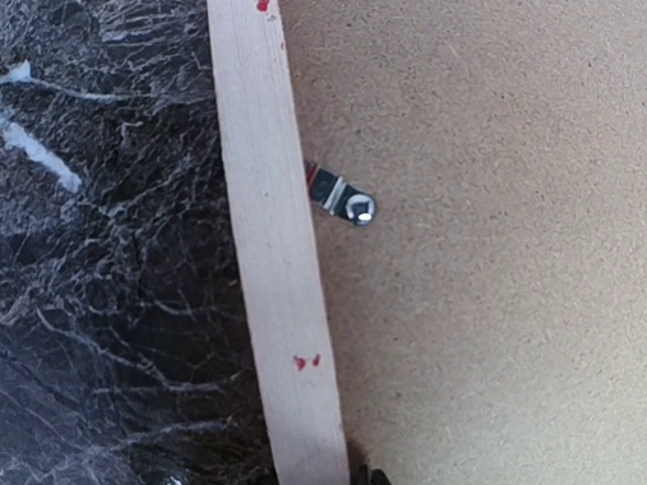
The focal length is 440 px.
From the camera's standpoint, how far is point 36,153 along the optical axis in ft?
0.32

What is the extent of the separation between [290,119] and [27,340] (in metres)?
0.09

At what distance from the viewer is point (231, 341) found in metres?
0.10

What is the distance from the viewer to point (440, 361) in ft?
0.32

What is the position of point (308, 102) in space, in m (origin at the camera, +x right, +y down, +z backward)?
(-0.003, -0.032, -0.098)

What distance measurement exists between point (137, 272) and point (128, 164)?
0.03 metres

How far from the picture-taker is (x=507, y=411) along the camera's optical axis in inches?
3.89

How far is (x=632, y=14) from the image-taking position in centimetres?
10.7

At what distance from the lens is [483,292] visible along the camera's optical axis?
0.10 m

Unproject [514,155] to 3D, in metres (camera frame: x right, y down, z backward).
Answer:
(0.047, -0.022, -0.100)

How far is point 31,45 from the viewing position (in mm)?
97

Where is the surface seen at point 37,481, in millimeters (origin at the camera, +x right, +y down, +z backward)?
(-82, 68, -94)

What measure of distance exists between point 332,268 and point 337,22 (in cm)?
6.1

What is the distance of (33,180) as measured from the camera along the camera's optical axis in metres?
0.10

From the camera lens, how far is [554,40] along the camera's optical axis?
0.338 feet

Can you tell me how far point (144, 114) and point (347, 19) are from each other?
0.183ft

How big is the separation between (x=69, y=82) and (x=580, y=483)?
182mm

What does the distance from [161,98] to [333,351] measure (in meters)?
0.07
